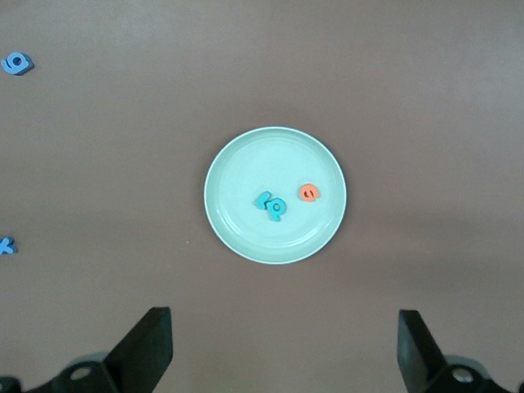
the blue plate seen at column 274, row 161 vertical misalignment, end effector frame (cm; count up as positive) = 3.9
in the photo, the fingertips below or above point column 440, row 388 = above
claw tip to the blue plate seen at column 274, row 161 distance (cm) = 39.6
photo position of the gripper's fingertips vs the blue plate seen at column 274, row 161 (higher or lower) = lower
